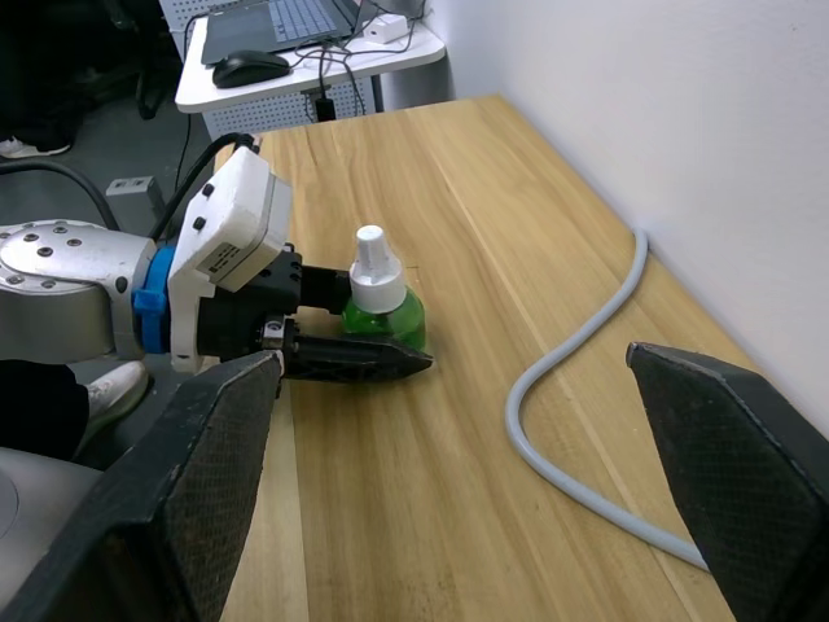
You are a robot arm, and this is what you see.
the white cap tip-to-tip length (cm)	5
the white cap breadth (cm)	3
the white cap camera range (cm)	28
